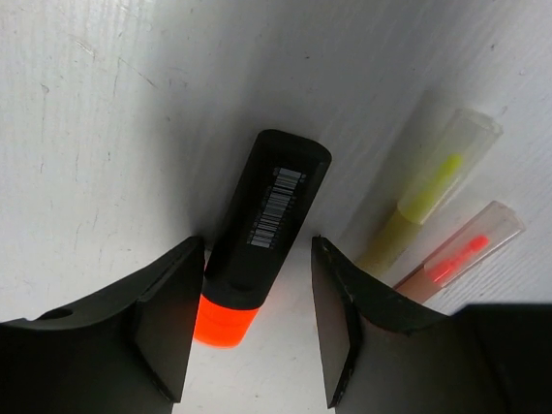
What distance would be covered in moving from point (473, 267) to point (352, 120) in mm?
93

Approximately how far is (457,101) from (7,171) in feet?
0.477

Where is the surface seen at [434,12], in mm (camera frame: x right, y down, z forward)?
(40, -49, 96)

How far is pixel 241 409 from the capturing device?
25.9 centimetres

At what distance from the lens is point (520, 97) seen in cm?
11.2

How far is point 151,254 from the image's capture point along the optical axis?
15.3 cm

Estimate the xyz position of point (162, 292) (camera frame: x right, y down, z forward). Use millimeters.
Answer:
(-28, 21, 95)

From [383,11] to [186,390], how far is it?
23.3cm

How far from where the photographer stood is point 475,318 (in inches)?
1.45

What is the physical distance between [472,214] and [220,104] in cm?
10.1

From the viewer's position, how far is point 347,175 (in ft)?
0.423

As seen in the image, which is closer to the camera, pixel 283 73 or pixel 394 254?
pixel 283 73

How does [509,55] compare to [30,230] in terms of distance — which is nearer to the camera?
[509,55]

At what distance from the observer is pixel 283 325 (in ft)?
0.622

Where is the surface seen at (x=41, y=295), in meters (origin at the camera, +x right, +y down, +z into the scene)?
(-0.106, 0.040, 0.169)

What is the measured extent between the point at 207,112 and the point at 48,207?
7.2 centimetres

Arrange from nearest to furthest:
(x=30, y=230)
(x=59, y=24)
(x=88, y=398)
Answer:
(x=88, y=398) → (x=59, y=24) → (x=30, y=230)

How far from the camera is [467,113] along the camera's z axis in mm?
115

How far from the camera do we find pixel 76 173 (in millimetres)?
126

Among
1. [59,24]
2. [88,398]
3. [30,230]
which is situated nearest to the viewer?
[88,398]

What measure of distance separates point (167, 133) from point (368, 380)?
89mm

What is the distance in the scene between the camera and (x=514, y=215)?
143 millimetres
